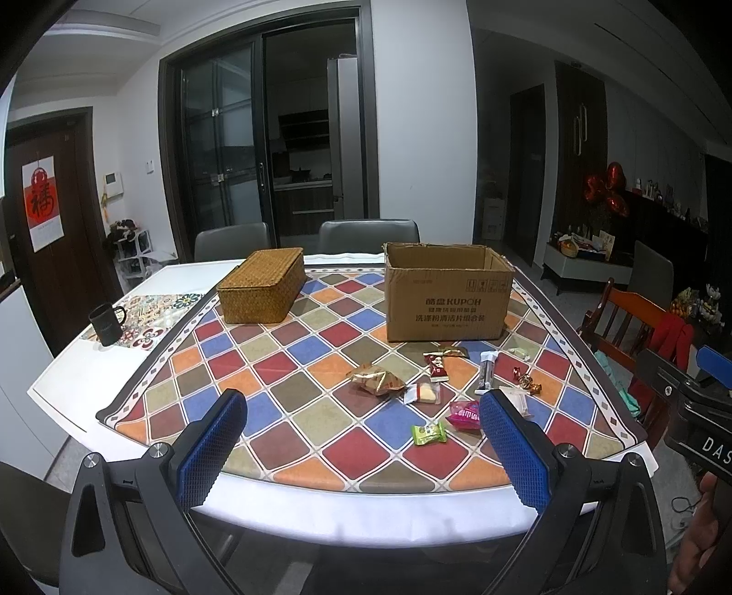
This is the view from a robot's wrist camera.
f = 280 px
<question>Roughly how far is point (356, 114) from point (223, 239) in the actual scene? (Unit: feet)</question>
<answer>Roughly 3.6 feet.</answer>
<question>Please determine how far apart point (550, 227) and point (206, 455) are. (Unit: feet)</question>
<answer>Roughly 9.9 feet.</answer>
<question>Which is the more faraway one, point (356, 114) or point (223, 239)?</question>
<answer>Point (356, 114).</answer>
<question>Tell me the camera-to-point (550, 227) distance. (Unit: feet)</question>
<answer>Roughly 7.4 feet.</answer>
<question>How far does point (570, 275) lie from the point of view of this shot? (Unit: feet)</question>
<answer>Roughly 6.7 feet.</answer>
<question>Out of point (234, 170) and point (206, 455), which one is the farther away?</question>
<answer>Point (234, 170).</answer>
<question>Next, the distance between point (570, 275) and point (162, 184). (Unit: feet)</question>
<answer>Roughly 11.4 feet.</answer>
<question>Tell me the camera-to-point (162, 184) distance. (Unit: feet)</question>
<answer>Roughly 5.1 feet.</answer>
